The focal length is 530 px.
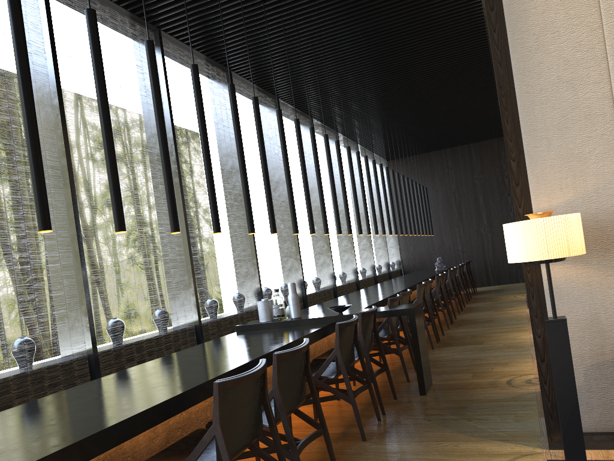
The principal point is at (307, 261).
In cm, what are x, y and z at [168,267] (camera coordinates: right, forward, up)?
(-139, 533, -5)

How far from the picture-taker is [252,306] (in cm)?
683

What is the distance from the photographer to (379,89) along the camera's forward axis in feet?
28.5

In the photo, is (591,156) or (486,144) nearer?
(591,156)

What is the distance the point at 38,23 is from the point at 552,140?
3.94 m

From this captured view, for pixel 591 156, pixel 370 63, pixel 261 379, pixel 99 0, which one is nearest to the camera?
pixel 261 379

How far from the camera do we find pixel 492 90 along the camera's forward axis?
9.70 metres

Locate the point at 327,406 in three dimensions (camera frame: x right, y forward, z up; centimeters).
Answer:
(18, 468, -127)

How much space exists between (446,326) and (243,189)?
5.01 m

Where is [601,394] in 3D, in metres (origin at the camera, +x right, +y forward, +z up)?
(1.65, 2.97, -0.74)

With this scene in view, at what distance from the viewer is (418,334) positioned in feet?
15.1

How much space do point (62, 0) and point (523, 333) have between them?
20.4ft

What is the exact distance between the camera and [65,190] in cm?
422

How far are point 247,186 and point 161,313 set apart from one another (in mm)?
1670

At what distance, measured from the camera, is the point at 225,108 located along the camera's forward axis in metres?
7.04

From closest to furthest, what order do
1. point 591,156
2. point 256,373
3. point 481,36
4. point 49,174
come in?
point 256,373 < point 591,156 < point 49,174 < point 481,36

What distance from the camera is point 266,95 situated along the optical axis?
817 cm

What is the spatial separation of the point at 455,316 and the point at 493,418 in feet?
17.7

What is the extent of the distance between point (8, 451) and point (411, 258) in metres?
13.9

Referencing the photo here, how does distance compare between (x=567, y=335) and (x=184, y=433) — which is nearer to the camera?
(x=567, y=335)

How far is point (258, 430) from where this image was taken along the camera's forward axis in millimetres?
2567

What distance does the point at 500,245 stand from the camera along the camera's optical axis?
1433 centimetres

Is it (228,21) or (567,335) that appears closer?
(567,335)
